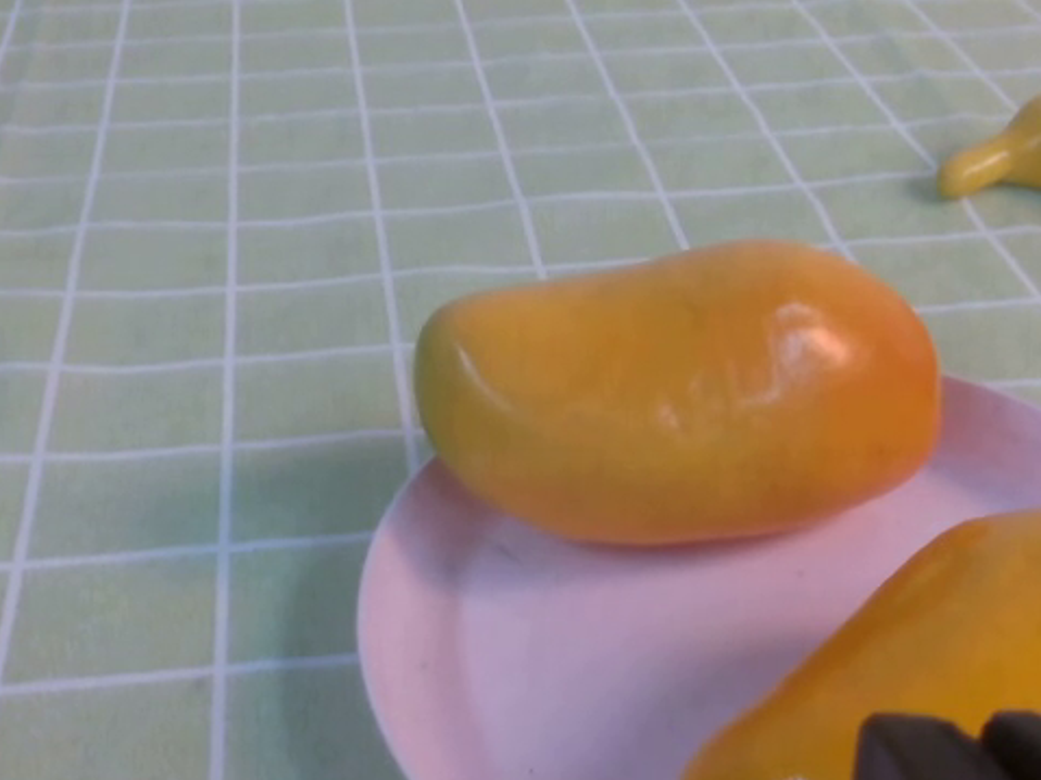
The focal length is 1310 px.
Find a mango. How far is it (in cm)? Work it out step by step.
Pixel: (731, 387)
Edges: (433, 446), (935, 352)
Apparent size = √((935 - 433)² + (446 - 352)²) = 511 px
Physical size ≈ 10.9 cm
Distance from the camera = focal length · physical size / apparent size = 1310 · 10.9 / 511 = 27.9 cm
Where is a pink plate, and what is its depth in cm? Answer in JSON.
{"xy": [546, 678], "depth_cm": 27.9}
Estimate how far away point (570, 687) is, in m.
0.277
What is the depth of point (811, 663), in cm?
22.8
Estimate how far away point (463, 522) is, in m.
0.309
